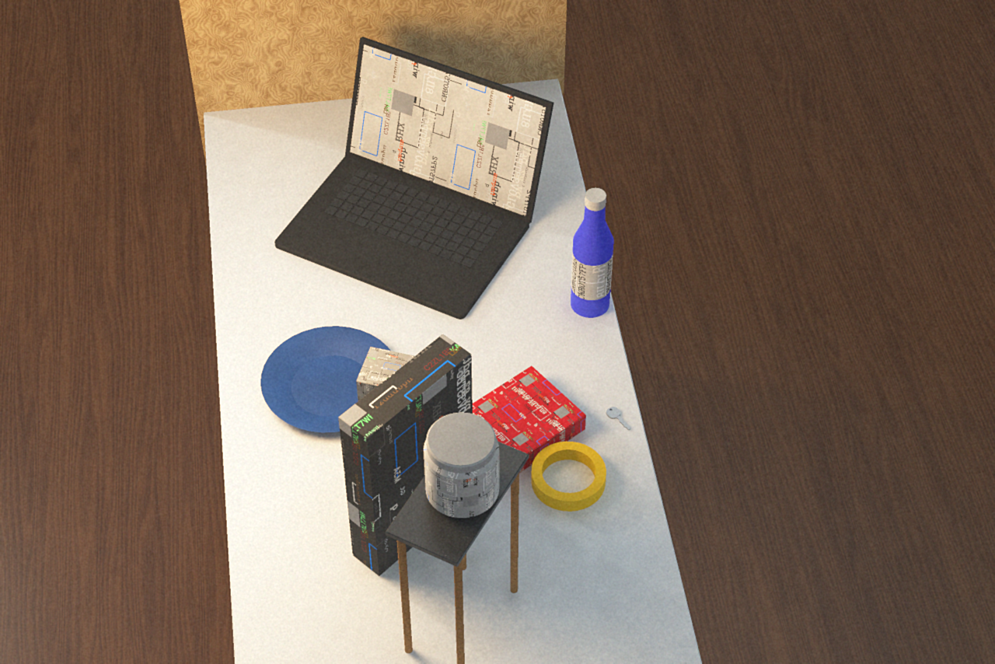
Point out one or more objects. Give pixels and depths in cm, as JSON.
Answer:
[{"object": "box", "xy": [397, 442], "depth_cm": 239.2}, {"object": "key", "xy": [616, 414], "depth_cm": 273.5}]

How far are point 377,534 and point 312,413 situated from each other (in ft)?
1.028

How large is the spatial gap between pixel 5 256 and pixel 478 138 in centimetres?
146.2

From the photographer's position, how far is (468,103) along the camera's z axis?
2.941 m

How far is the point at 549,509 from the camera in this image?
8.619ft

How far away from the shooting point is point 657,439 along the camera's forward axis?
3674 millimetres

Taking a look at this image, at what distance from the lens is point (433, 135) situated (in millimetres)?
2994

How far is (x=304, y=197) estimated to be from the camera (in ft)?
9.965

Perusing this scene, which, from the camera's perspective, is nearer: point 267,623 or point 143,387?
point 267,623

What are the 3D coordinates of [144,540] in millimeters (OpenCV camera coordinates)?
(-659, 389, 3518)

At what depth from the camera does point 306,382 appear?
2.774 metres

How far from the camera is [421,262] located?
2.925 m

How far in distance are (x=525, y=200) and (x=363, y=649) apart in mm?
823

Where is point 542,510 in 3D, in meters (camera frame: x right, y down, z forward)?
(0.063, 0.248, 2.626)

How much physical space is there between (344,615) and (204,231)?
1703 mm

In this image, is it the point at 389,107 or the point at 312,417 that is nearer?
the point at 312,417

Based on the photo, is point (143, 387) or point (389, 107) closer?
point (389, 107)

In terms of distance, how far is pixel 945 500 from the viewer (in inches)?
140.82
